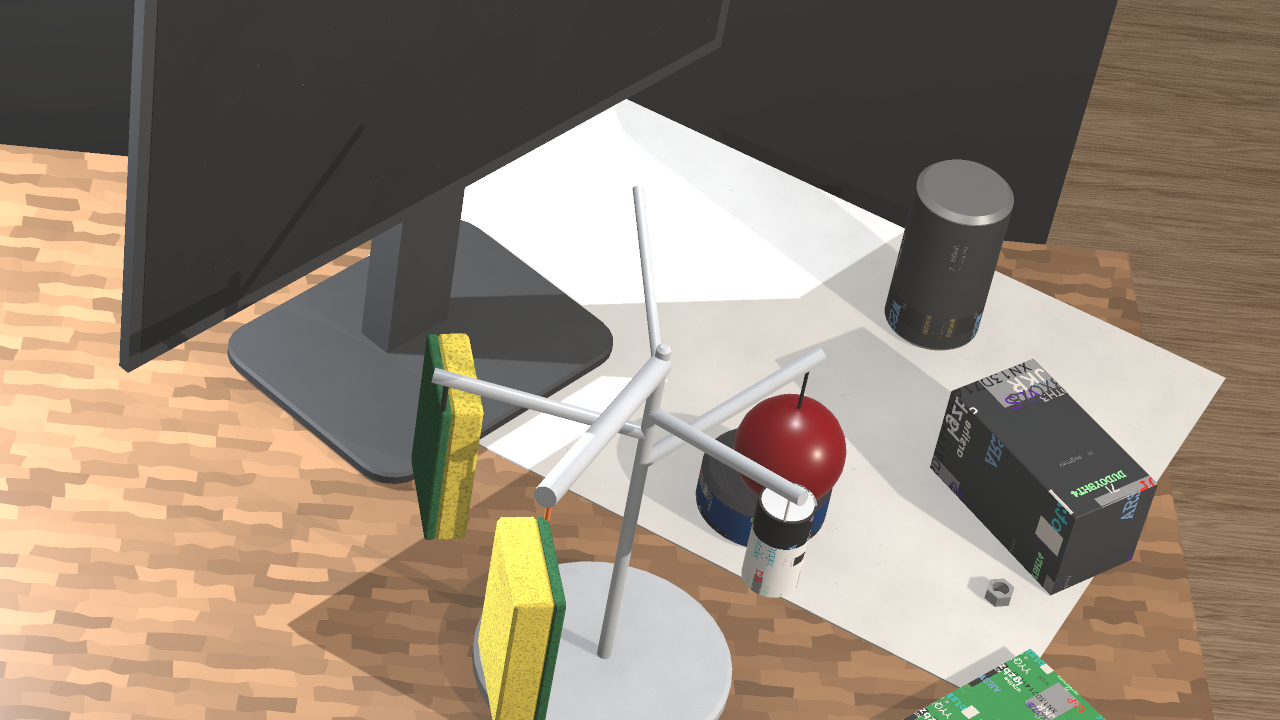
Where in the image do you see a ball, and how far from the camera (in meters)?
(793, 442), 1.915 meters

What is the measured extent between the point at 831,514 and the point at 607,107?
0.307 metres

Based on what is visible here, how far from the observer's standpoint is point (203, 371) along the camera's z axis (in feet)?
7.048

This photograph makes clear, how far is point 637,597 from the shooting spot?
203.7cm

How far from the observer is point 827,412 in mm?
1936

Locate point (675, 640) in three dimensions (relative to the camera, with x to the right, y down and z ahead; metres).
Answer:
(0.022, 0.171, 2.015)

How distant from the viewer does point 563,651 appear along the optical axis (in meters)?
1.996

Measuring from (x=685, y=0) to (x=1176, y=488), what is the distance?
1.196m

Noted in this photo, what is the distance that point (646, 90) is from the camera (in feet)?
8.411

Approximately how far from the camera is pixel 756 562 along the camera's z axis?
184.5 cm

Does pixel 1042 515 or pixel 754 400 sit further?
pixel 1042 515

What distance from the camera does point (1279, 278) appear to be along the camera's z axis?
3.461 meters

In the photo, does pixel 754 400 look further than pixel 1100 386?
No

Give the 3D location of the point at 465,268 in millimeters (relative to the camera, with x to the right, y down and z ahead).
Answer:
(-118, -62, 2240)

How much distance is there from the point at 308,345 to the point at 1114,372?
1.816ft

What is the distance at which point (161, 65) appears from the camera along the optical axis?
5.893 feet

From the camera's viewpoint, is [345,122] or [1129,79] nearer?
[345,122]

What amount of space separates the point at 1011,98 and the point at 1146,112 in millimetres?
1099

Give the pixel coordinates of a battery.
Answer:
[777, 544]
